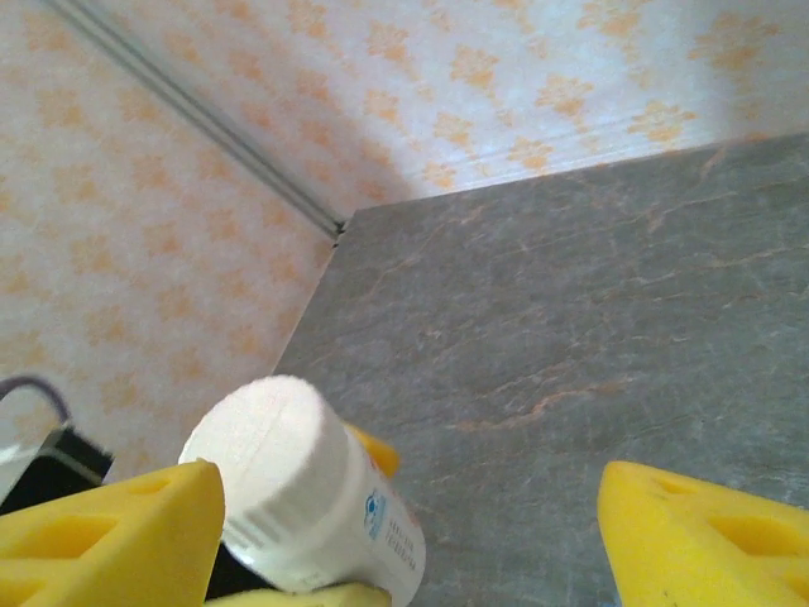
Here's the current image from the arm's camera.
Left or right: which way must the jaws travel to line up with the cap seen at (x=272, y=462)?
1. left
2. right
1.

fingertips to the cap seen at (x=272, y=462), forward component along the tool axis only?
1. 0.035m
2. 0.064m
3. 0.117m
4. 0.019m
4.

